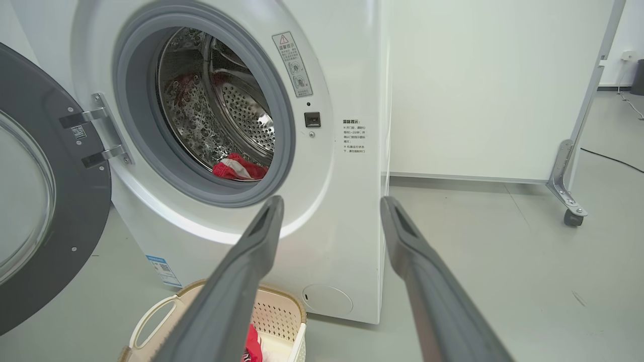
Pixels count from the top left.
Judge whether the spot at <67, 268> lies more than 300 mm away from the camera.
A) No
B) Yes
B) Yes
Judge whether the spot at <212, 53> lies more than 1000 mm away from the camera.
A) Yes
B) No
B) No
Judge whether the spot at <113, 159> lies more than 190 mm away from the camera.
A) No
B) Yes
B) Yes
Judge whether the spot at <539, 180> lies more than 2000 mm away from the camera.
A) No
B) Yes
A) No
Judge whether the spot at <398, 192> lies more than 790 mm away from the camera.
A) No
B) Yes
B) Yes
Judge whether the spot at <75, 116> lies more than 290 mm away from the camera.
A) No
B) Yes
B) Yes
